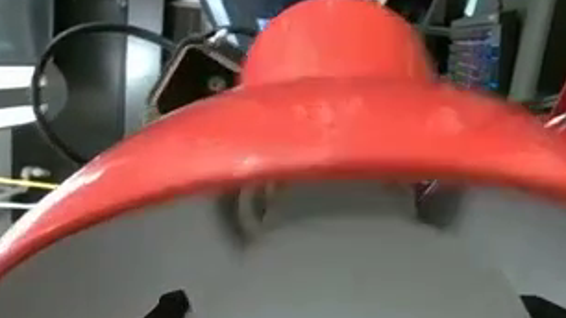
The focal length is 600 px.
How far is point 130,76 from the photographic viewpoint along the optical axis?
3.608 metres

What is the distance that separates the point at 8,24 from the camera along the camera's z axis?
3048 mm

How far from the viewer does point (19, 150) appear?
3.732 m

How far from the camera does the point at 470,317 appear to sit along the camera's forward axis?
0.078m

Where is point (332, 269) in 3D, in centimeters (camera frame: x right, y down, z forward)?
(0.7, 1.5, 8.1)

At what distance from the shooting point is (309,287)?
0.079 meters

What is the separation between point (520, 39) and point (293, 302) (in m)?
0.878

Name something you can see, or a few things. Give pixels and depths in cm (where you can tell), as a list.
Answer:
- shade (346, 143)
- white lightbulb (359, 309): 7.6 cm

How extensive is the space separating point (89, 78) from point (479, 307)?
12.350 feet

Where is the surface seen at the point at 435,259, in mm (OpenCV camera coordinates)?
(22, 14, 84)

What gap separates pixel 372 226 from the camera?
0.286 ft

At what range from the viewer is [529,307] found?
0.095 meters

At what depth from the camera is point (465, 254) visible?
0.087 meters
